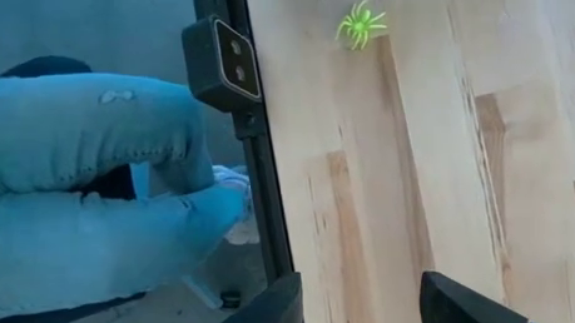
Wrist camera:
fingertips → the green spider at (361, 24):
8.9 in
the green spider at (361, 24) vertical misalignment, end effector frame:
up: 3.3 in
